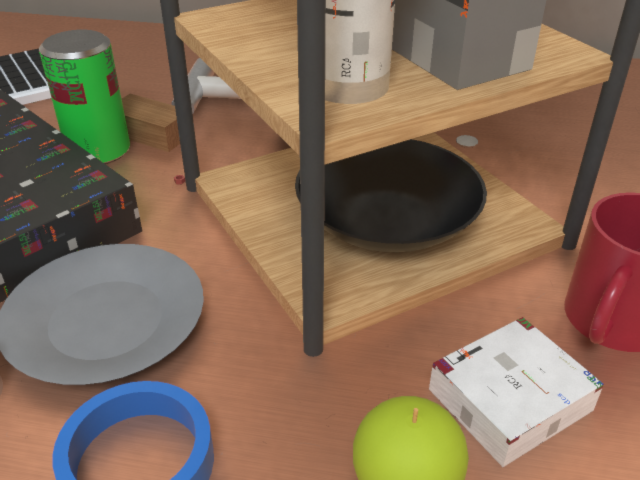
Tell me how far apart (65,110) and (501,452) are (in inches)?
19.90

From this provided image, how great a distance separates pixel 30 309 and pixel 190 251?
0.138m

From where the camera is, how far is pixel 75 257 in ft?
1.878

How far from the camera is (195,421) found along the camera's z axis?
0.433 m

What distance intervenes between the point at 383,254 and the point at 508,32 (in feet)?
0.671

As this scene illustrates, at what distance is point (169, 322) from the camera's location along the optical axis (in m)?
0.522

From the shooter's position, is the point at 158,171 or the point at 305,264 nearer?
the point at 305,264

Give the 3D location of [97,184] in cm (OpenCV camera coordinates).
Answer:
(-19.0, -4.8, 59.1)

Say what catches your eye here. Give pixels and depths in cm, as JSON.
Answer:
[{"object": "bowl", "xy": [400, 197], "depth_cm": 63.7}, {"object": "block", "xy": [151, 122], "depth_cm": 72.4}]

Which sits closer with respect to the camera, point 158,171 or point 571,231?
point 571,231

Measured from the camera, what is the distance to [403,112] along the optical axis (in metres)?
0.440

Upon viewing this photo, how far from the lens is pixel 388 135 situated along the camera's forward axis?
0.432 meters

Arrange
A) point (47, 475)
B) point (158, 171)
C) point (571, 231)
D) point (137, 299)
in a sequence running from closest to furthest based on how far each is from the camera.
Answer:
point (47, 475) → point (137, 299) → point (571, 231) → point (158, 171)

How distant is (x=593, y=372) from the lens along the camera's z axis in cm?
49.6

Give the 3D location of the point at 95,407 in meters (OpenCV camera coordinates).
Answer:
(-0.143, 0.107, 0.441)

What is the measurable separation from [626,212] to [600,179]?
17.9 cm

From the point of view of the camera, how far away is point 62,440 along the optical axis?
16.60 inches

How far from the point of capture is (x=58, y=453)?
414mm
